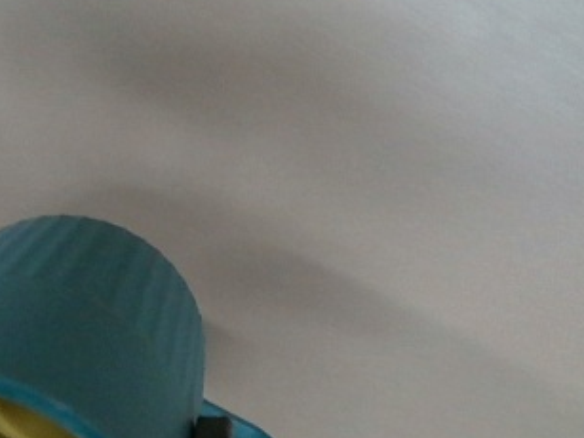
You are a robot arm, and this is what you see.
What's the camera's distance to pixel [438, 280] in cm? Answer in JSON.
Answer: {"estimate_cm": 25.5}
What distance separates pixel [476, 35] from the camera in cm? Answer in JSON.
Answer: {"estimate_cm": 23.2}
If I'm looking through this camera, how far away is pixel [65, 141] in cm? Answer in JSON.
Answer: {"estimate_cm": 25.4}
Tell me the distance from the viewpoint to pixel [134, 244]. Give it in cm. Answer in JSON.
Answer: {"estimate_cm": 19.7}
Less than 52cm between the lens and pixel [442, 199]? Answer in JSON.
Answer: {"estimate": true}
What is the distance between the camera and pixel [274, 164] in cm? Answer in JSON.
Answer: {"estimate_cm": 24.9}
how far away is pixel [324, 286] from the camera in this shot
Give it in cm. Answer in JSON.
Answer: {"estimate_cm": 26.0}
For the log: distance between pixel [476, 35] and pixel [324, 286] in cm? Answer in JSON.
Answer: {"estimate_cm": 9.7}
